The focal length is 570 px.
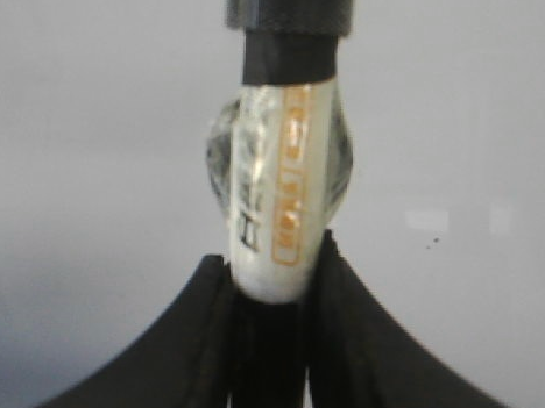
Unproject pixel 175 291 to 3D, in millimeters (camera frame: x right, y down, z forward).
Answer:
(-48, 43, 286)

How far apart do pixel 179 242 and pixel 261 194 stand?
0.589 feet

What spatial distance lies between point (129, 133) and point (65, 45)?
4.2 centimetres

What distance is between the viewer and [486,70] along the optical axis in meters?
0.229

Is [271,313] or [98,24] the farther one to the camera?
[98,24]

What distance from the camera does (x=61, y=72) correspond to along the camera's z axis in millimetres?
224

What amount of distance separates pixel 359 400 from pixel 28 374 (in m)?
0.286

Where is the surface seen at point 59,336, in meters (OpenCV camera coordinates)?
(-0.109, 0.068, 0.300)

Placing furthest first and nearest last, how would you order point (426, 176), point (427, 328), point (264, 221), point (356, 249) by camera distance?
point (427, 328), point (356, 249), point (426, 176), point (264, 221)

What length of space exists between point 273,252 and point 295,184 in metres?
0.013

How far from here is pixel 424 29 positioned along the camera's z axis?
0.219 metres

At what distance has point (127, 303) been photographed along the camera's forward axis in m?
0.290

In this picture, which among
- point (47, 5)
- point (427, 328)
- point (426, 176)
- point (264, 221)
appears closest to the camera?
point (264, 221)

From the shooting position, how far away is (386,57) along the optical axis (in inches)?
8.84

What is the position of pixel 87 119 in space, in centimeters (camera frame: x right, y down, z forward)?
(-7.6, -3.5, 23.5)

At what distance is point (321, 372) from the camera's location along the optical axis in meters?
0.101

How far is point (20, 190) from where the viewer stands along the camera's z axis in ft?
0.830

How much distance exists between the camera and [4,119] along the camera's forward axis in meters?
0.234

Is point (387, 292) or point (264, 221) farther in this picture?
point (387, 292)

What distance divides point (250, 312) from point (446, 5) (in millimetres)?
160

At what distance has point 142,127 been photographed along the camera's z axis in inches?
9.37

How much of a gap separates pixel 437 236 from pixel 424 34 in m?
0.099

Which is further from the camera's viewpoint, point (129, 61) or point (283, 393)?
point (129, 61)
